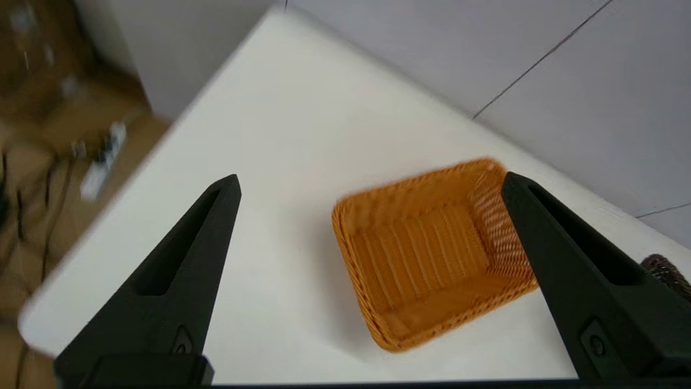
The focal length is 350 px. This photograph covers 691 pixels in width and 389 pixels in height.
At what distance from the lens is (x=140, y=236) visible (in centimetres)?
42.6

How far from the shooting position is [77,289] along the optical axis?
1.268 feet

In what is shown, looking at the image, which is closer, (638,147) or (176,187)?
(176,187)

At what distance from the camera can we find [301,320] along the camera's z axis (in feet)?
1.484

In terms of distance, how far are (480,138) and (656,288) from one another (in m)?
0.623

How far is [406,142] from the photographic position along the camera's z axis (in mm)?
599

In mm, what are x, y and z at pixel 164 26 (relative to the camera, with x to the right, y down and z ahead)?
(-427, -396, 792)

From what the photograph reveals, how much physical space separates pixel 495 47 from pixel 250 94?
1.230 feet

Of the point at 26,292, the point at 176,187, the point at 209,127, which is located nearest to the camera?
the point at 176,187

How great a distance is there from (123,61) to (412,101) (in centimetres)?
104.4

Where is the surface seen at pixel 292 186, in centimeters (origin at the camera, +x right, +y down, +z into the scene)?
(-8.6, -1.9, 51.0)

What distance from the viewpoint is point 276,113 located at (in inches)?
21.26

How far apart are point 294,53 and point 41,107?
0.988 m

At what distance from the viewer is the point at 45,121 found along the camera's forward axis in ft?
3.614

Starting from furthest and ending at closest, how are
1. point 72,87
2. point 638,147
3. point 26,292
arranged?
point 72,87, point 26,292, point 638,147

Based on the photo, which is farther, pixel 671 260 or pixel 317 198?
pixel 671 260

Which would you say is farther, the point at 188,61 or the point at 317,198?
the point at 188,61

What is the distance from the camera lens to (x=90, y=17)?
0.989m

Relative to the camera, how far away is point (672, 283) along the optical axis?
56.2 cm

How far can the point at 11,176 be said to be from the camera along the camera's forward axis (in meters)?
1.024

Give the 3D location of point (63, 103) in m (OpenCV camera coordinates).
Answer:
(-0.946, -0.315, 1.134)

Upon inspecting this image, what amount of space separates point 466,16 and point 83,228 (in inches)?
46.10

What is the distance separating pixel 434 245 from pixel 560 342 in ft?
0.881
